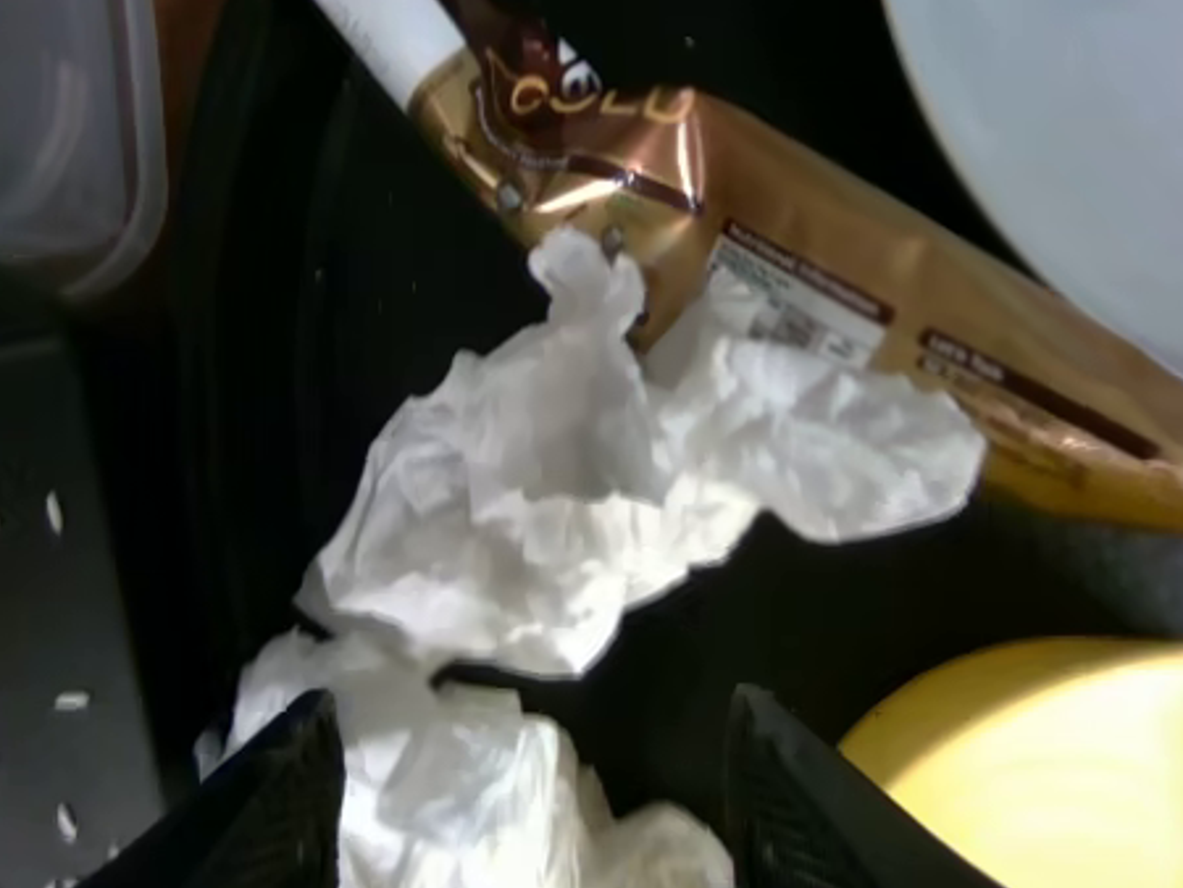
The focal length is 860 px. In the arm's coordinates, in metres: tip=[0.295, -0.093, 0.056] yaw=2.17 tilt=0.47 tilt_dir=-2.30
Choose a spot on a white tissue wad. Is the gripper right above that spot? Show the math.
White tissue wad: at (577, 476)
Where the gripper would land: (558, 659)
Error right in the picture ≈ 0.003 m
Error up in the picture ≈ 0.028 m
Picture right, in the arm's axes = (cos(yaw), sin(yaw)) = (cos(2.17), sin(2.17)) = (-0.564, 0.826)
Picture up, in the arm's axes = (-sin(yaw), cos(yaw)) = (-0.826, -0.564)
Move = error right × picture right + error up × picture up = 0.003 × (-0.564, 0.826) + 0.028 × (-0.826, -0.564) = (-0.025, -0.013) m
Goal = tip + move = (0.295, -0.093) + (-0.025, -0.013) = (0.270, -0.106) m
Length of the move = √((-0.025)² + (-0.013)²) = 0.028 m
Lined up (within 0.02 m)? 0.028 ≥ 0.02, so no
